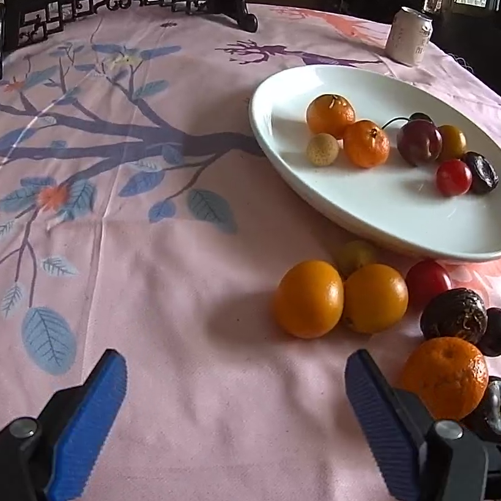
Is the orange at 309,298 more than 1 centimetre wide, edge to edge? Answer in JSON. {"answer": true}
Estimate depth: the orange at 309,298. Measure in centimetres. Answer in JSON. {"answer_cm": 17.1}
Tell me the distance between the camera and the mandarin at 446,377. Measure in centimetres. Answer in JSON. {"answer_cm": 14.2}
